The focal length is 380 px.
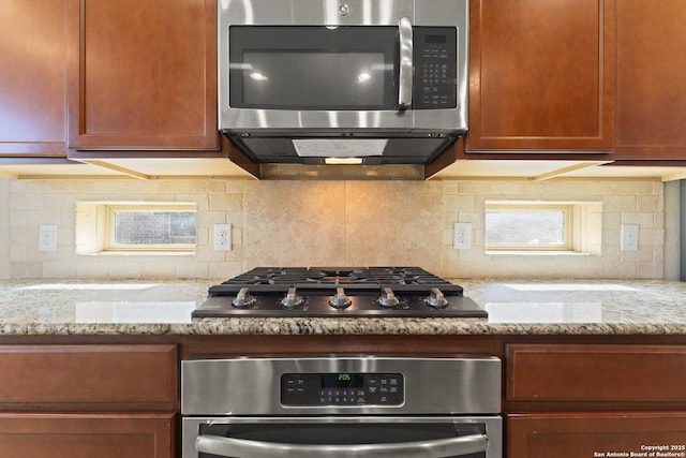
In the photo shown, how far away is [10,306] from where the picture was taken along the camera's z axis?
1104mm

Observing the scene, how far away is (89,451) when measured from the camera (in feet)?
3.07

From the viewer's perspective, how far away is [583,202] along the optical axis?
164 centimetres

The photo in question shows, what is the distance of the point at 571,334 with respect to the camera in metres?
0.94

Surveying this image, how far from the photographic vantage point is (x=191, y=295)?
126cm

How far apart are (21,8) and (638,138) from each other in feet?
6.66

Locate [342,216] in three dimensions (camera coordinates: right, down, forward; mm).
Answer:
(-2, -55, 1631)

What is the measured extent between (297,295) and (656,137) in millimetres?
1271

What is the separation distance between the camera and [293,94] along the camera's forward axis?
1.18 metres

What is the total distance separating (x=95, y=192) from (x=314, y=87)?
42.6 inches

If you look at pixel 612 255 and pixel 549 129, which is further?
pixel 612 255

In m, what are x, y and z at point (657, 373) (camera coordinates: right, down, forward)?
(0.78, 0.36, 0.95)

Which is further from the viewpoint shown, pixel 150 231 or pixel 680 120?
pixel 150 231

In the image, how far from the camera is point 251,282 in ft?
4.09

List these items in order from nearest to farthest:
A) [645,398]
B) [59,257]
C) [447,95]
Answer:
1. [645,398]
2. [447,95]
3. [59,257]

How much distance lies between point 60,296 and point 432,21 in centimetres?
146

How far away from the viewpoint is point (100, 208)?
66.2 inches

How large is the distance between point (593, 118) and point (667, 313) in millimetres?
611

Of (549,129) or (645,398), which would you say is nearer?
(645,398)

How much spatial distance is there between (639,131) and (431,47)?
74 cm

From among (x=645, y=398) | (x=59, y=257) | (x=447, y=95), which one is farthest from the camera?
(x=59, y=257)

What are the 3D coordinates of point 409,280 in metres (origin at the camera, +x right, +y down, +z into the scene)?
(0.23, 0.17, 1.29)

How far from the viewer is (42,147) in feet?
4.05
